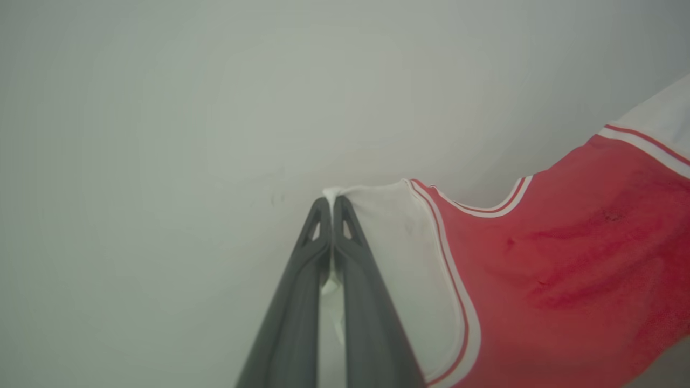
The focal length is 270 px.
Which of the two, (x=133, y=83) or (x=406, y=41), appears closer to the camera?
(x=133, y=83)

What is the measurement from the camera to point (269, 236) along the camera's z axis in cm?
32.9

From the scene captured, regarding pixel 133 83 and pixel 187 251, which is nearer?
pixel 133 83

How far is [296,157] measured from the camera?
0.304 meters

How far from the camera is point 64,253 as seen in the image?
276 mm

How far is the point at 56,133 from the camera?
240 mm

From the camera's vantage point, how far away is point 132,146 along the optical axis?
26.1 centimetres

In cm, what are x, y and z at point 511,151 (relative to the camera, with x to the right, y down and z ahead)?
(26.0, -5.2, 40.3)

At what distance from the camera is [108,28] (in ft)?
0.737

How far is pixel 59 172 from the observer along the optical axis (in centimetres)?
25.0

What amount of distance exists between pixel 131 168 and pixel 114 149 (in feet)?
0.078

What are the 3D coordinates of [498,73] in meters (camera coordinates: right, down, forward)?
(0.199, -0.144, 0.333)

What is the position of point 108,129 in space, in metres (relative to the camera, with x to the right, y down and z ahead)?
(-0.231, -0.055, 0.250)

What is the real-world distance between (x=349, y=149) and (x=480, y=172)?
20.7 centimetres

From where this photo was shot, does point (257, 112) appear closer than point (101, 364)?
Yes

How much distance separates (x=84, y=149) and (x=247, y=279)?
8.87 inches

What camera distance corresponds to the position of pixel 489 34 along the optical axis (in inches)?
12.27

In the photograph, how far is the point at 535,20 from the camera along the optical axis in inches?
12.56

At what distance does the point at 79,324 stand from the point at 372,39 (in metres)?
0.489

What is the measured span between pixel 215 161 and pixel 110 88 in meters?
0.115

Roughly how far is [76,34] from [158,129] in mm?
102
